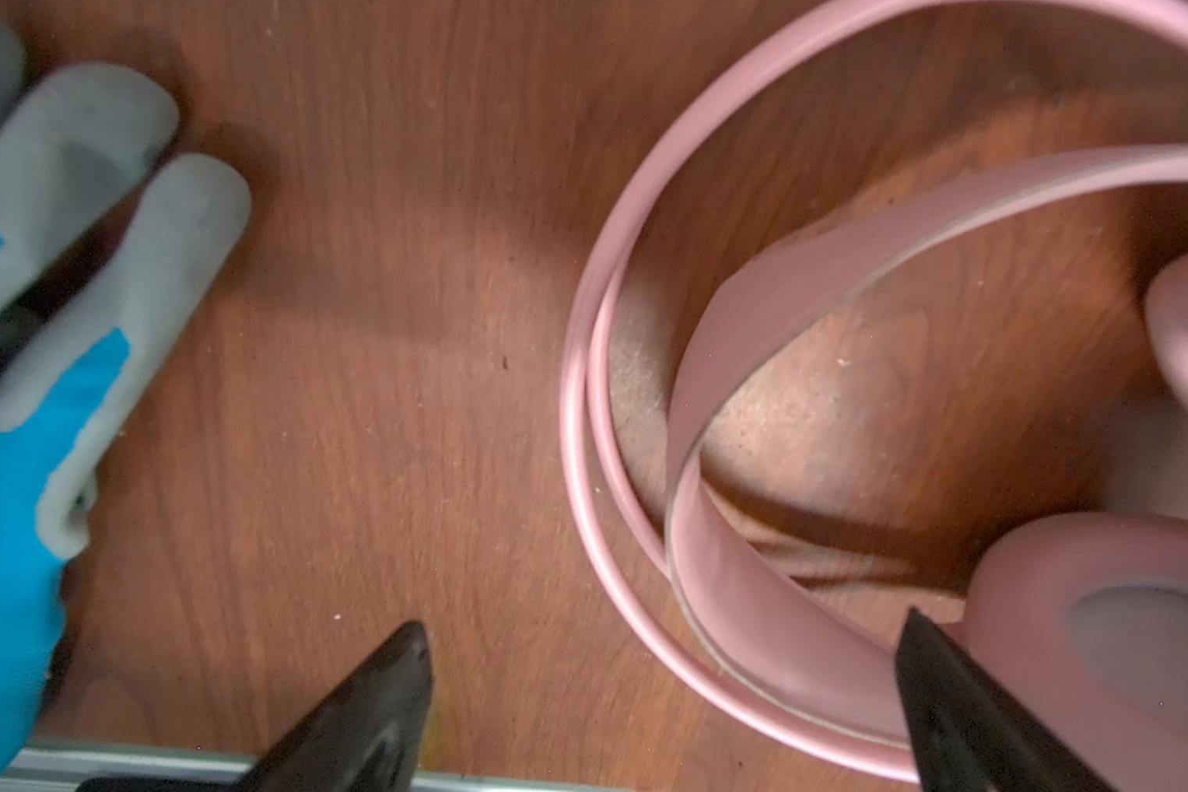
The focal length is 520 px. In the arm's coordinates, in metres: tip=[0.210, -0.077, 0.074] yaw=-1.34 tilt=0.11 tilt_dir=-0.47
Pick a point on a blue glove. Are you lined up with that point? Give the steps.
Blue glove: at (49, 397)
Where the gripper would land: (645, 438)
Gap right in the image ≈ -0.123 m
Gap up in the image ≈ 0.033 m
Image right, in the arm's axes = (cos(yaw), sin(yaw)) = (cos(-1.34), sin(-1.34)) = (0.229, -0.973)
Image up, in the arm's axes = (-sin(yaw), cos(yaw)) = (0.973, 0.229)
Move = gap right × image right + gap up × image up = -0.123 × (0.229, -0.973) + 0.033 × (0.973, 0.229) = (0.004, 0.127) m
Target = tip + move = (0.210, -0.077) + (0.004, 0.127) = (0.214, 0.050) m
Distance to move = √(0.004² + 0.127²) = 0.127 m
Lined up (within 0.02 m)? 0.127 ≥ 0.02, so no
